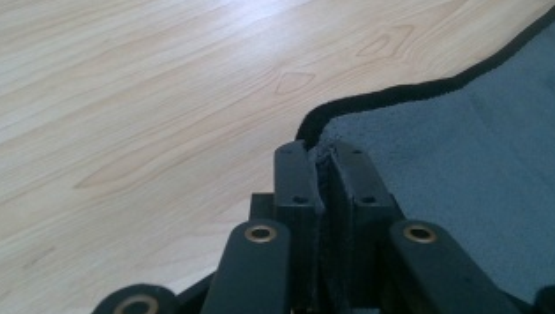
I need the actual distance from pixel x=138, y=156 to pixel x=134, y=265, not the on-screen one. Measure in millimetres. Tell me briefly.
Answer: Roughly 60 millimetres in a straight line.
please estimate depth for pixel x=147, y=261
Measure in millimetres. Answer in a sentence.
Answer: The camera is 181 millimetres from pixel x=147, y=261.
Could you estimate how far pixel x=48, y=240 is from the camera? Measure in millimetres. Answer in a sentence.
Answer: It's 181 millimetres away.
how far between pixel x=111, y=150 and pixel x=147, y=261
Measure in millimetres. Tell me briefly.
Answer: 67 millimetres or so.
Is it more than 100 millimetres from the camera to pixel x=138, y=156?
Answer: Yep.
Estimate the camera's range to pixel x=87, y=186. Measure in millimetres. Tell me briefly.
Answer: Roughly 198 millimetres from the viewpoint.
